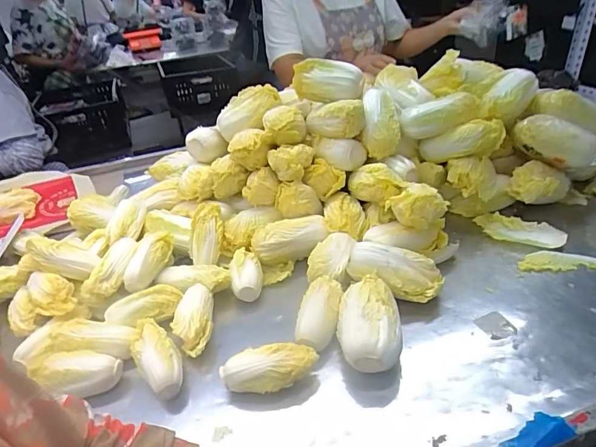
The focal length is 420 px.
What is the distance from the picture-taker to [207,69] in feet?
7.33

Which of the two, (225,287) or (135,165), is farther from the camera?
(135,165)

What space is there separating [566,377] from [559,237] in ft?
0.92

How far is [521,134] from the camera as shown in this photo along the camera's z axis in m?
0.74

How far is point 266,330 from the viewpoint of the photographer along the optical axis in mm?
632

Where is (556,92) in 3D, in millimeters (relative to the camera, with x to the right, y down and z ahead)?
(473, -239, 774)

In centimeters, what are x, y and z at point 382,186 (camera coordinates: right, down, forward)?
(13.8, -6.1, 69.0)

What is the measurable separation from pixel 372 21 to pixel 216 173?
71.9 cm

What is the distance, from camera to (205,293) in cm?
63.2

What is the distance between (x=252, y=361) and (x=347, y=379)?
12.2 cm

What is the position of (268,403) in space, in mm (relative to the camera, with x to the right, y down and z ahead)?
(-37, 221, 520)

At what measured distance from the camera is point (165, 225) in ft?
2.47

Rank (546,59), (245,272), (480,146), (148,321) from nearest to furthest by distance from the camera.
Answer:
1. (148,321)
2. (245,272)
3. (480,146)
4. (546,59)

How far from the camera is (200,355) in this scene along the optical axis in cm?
58.1

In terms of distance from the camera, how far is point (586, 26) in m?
1.19

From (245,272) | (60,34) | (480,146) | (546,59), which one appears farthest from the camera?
(60,34)

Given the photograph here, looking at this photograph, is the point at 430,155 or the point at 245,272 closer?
the point at 245,272

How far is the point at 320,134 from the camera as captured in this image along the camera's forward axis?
793 mm

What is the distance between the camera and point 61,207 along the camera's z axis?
3.441 ft

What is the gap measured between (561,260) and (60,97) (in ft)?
7.64

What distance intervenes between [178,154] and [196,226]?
0.26m

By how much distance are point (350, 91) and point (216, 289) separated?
42.5 cm

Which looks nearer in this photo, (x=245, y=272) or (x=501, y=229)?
(x=245, y=272)
